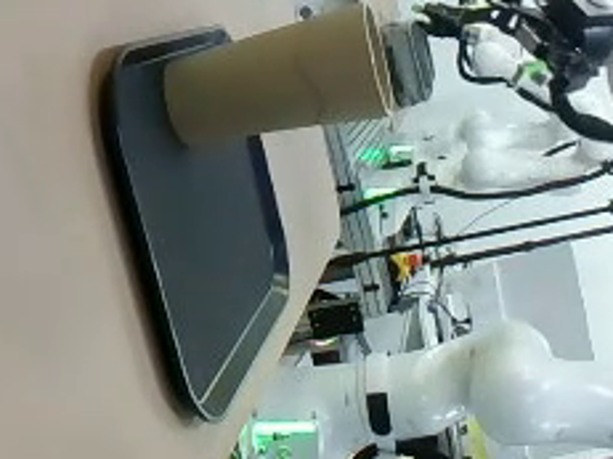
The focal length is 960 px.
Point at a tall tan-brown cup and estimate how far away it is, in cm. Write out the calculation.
Pixel: (306, 72)
Edges: (164, 93), (385, 58)
Size in pixels = √((385 − 164)² + (93 − 58)²) = 224 px
Actual size ≈ 15.8 cm
Distance from the camera = focal length × actual size ÷ size in pixels = 960 × 15.8 ÷ 224 = 67.7 cm
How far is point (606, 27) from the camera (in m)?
0.980
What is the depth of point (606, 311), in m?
3.414
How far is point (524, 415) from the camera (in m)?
1.072
